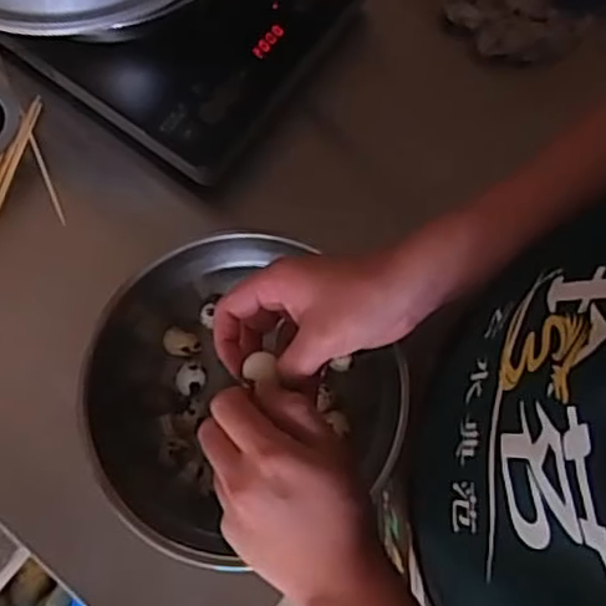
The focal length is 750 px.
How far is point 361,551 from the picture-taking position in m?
0.441

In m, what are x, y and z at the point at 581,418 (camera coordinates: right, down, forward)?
(0.104, 0.042, 0.287)

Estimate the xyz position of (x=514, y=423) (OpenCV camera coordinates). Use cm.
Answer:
(9.3, 5.1, 33.8)

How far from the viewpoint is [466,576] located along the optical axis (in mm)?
378

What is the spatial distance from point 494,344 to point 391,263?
98mm

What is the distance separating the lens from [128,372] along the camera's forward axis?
0.678 metres

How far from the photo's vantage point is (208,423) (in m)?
0.475

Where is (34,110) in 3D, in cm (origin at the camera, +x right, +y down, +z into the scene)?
(-26.7, -19.4, 73.0)

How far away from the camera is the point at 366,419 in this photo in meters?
0.667

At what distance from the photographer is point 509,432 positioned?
1.118 ft

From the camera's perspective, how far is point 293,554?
451mm

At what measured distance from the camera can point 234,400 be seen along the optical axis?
0.467 meters

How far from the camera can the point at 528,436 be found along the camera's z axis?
325 millimetres
